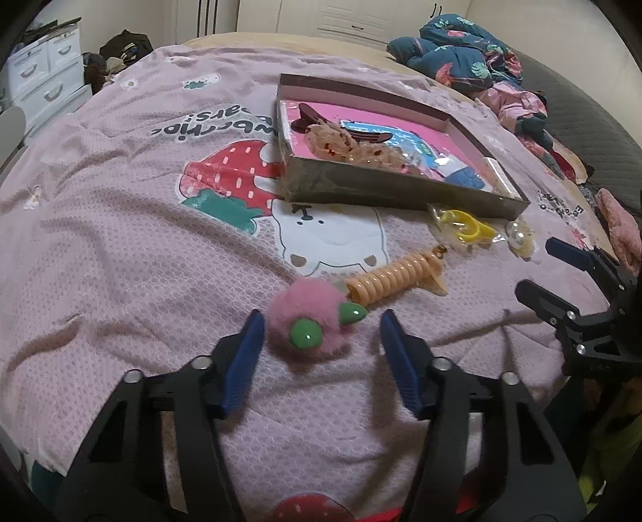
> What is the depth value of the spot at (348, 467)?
Approximately 7.9 cm.
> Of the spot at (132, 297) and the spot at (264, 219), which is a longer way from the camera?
The spot at (264, 219) is further away.
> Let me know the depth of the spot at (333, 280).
Depth: 14.2 cm.
